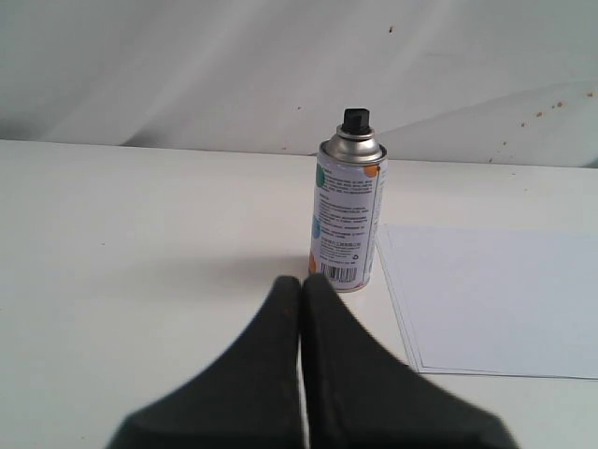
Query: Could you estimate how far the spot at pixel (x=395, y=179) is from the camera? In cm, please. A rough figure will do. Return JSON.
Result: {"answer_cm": 65}
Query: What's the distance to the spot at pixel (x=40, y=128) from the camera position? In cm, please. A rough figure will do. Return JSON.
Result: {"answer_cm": 69}
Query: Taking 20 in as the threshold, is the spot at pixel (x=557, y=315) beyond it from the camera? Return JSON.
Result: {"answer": false}
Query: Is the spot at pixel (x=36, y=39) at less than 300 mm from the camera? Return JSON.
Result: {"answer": false}
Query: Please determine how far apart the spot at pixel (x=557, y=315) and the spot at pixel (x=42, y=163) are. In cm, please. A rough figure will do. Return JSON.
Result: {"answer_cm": 65}
